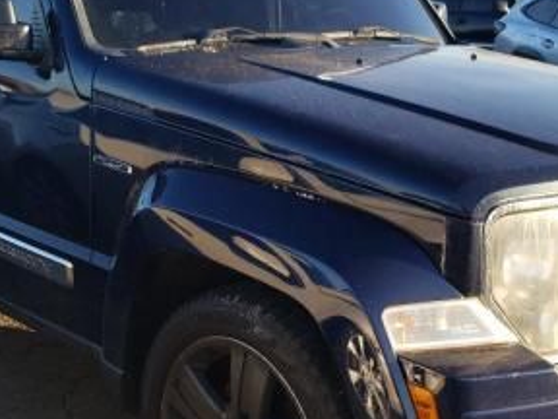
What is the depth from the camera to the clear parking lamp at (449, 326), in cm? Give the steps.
Edge pixels: (385, 332), (501, 321)
Real size across the line of sight ≈ 26.1 cm
Size in the image = √((501 - 385)² + (332 - 321)²) = 117 px
Focal length ≈ 1020 px
Depth = focal length × real size / size in the image = 1020 × 26.1 / 117 = 227.5 cm
